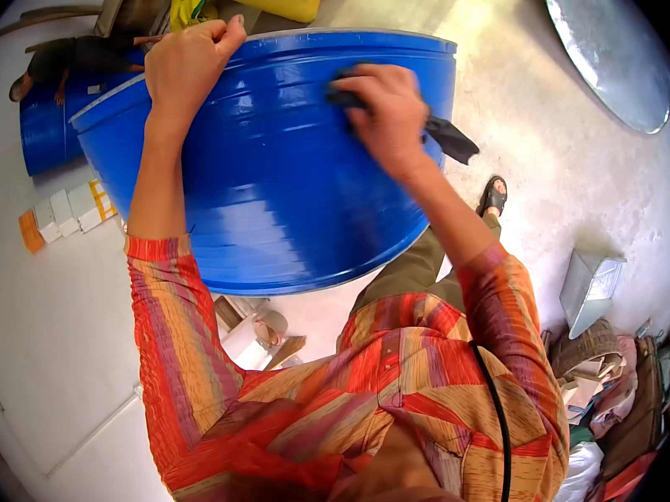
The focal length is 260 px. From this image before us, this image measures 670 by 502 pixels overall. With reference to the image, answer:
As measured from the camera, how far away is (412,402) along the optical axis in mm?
206

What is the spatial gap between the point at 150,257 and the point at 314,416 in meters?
0.224

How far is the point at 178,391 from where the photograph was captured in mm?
165

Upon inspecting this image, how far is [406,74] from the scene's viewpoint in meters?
0.220

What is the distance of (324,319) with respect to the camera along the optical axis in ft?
6.196

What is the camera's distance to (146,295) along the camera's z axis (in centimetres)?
21.6

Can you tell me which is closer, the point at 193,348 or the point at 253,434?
the point at 253,434

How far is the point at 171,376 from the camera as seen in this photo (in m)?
0.171

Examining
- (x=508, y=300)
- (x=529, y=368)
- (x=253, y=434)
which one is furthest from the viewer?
(x=508, y=300)

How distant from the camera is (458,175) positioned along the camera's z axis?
1.007 metres

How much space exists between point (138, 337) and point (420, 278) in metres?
0.678

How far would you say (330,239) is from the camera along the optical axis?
1.598 feet

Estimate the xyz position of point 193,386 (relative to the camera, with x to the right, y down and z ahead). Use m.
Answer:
(-0.122, 0.119, 0.177)

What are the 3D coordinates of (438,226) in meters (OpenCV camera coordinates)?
(0.127, -0.030, 0.297)

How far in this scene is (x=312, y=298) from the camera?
1.849 meters

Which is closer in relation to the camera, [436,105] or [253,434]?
[253,434]

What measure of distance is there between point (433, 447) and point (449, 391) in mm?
65

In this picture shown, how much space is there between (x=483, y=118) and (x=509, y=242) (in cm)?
60.1

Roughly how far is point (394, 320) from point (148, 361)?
425 mm

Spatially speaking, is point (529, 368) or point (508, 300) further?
point (508, 300)

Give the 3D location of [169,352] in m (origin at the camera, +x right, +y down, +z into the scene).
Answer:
(-0.151, 0.094, 0.187)

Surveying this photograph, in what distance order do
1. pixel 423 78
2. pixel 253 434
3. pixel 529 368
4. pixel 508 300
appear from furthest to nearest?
1. pixel 423 78
2. pixel 508 300
3. pixel 529 368
4. pixel 253 434

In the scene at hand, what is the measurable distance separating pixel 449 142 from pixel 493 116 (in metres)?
0.795
